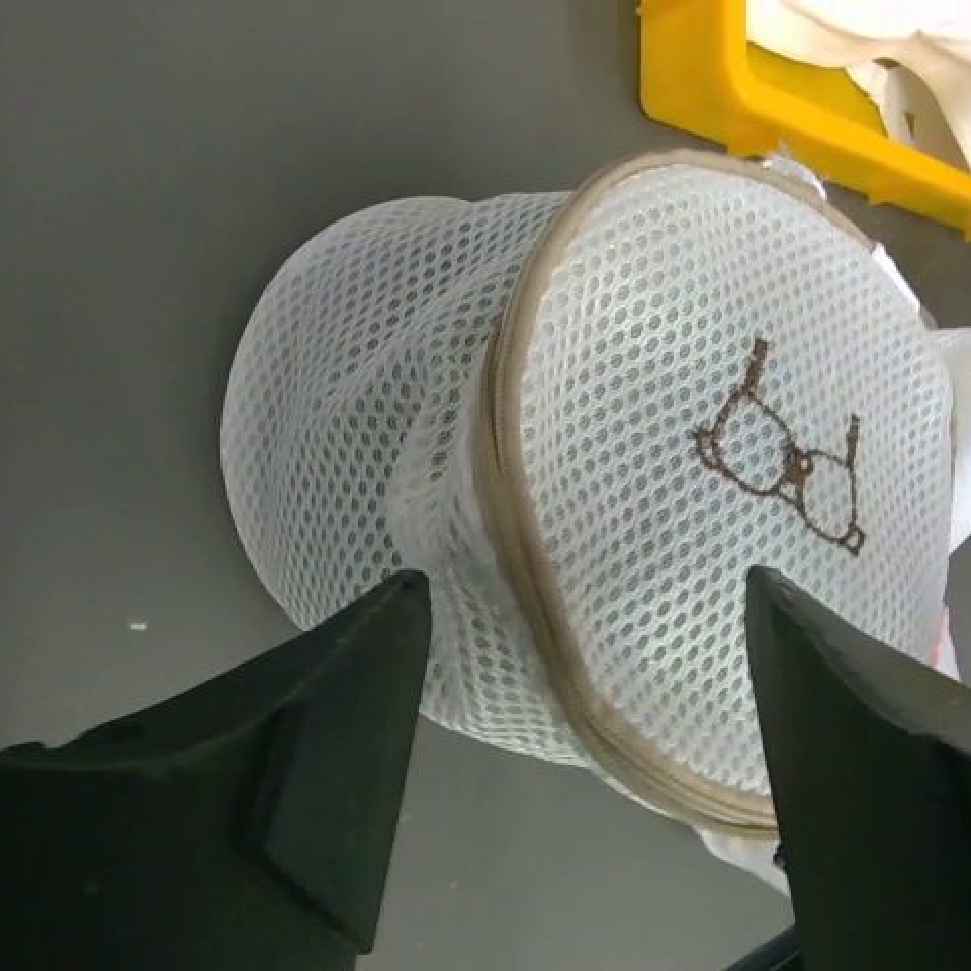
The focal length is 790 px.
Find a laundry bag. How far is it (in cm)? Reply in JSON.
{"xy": [652, 383], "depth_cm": 16.4}
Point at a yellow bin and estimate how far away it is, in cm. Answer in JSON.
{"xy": [715, 85], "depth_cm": 29.4}
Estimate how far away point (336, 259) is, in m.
0.21
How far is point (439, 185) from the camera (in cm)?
27.9
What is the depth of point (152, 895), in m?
0.06
